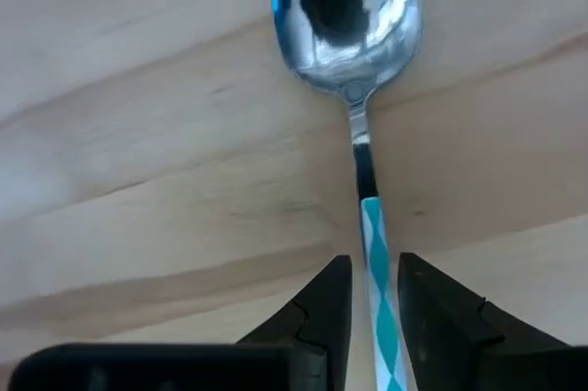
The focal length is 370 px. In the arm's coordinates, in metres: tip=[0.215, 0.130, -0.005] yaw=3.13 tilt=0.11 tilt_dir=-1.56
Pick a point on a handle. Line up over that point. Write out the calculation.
Handle: at (376, 278)
Where the gripper would land: (366, 264)
Error right in the picture ≈ 0.003 m
Error up in the picture ≈ -0.005 m
Picture right, in the arm's axes = (cos(yaw), sin(yaw)) = (cos(3.13), sin(3.13)) = (-1.000, 0.012)
Picture up, in the arm's axes = (-sin(yaw), cos(yaw)) = (-0.012, -1.000)
Move = error right × picture right + error up × picture up = 0.003 × (-1.000, 0.012) + (-0.005) × (-0.012, -1.000) = (-0.003, 0.005) m
Goal = tip + move = (0.215, 0.130) + (-0.003, 0.005) = (0.212, 0.135) m
Length of the move = √((-0.003)² + 0.005²) = 0.006 m
Lined up to begin with (within 0.02 m)? 0.006 < 0.02, so yes
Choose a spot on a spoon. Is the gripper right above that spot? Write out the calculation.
Spoon: at (351, 45)
Where the gripper would land: (366, 264)
Error right in the picture ≈ -0.006 m
Error up in the picture ≈ 0.063 m
Picture right, in the arm's axes = (cos(yaw), sin(yaw)) = (cos(3.13), sin(3.13)) = (-1.000, 0.012)
Picture up, in the arm's axes = (-sin(yaw), cos(yaw)) = (-0.012, -1.000)
Move = error right × picture right + error up × picture up = -0.006 × (-1.000, 0.012) + 0.063 × (-0.012, -1.000) = (0.005, -0.063) m
Goal = tip + move = (0.215, 0.130) + (0.005, -0.063) = (0.220, 0.067) m
Length of the move = √(0.005² + (-0.063)²) = 0.063 m
Lined up (within 0.02 m)? 0.063 ≥ 0.02, so no
